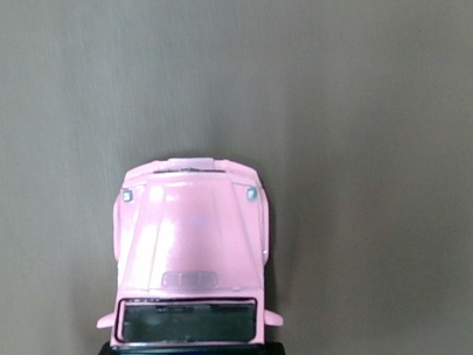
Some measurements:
- Determine the physical width of the pink jeep toy at x=189, y=215. [centimetres]
- 4.8 cm
- What depth would a depth sensor at the camera report for the pink jeep toy at x=189, y=215? [centimetres]
- 13.8 cm
